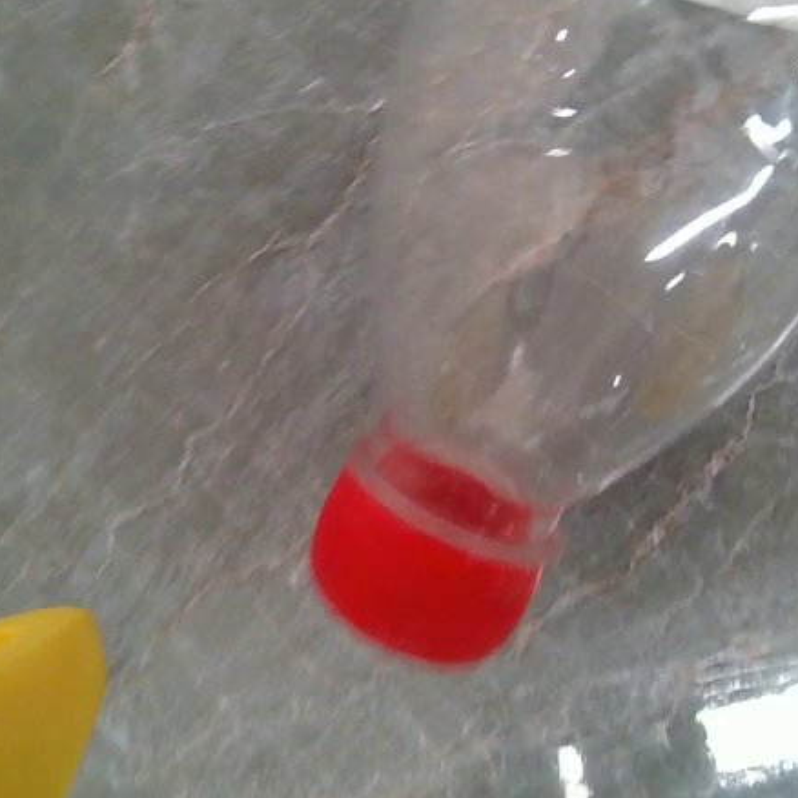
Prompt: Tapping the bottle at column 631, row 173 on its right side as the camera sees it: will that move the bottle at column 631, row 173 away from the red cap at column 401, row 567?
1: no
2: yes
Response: 1

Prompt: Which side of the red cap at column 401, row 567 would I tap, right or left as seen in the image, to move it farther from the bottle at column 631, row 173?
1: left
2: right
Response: 2

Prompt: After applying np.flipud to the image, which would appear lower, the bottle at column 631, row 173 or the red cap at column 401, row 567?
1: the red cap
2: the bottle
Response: 2

